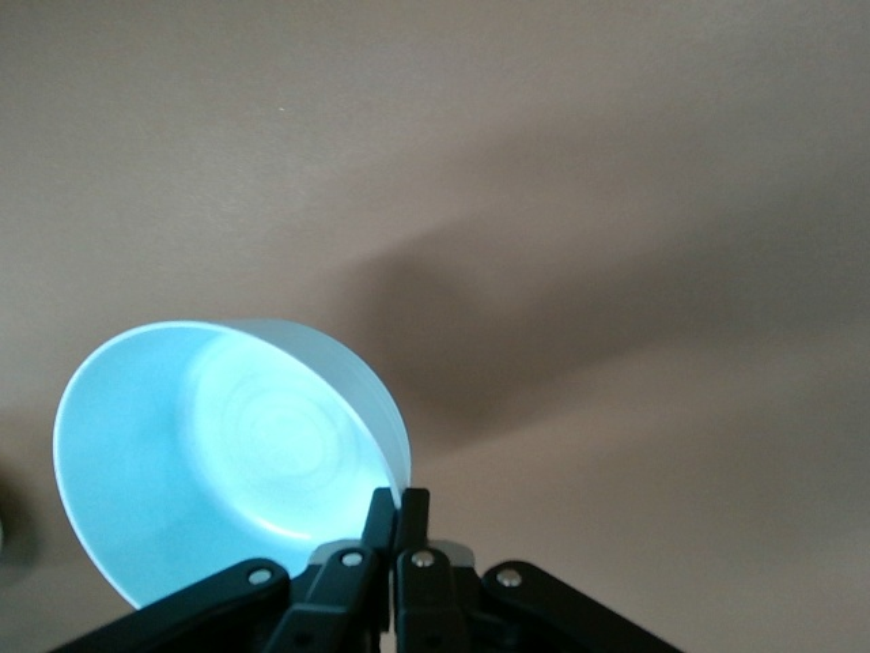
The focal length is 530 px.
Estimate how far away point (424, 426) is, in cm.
30.9
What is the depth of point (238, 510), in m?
0.204
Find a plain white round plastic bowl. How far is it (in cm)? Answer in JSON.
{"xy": [219, 445], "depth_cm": 20.2}
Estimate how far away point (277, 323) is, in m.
0.170
